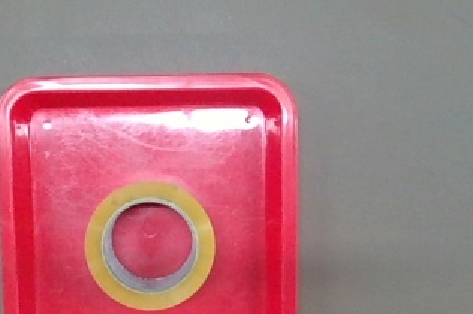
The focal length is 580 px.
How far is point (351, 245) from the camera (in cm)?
54.9
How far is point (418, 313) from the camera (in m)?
0.555
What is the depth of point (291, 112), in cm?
50.6
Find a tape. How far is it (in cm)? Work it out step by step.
Location: (141, 293)
Edge pixels: (150, 181), (150, 310)
Apparent span = 310 - 181 = 129 px
Physical span ≈ 11.0 cm
Distance from the camera = focal length · physical span / apparent span = 580 · 11.0 / 129 = 49.5 cm
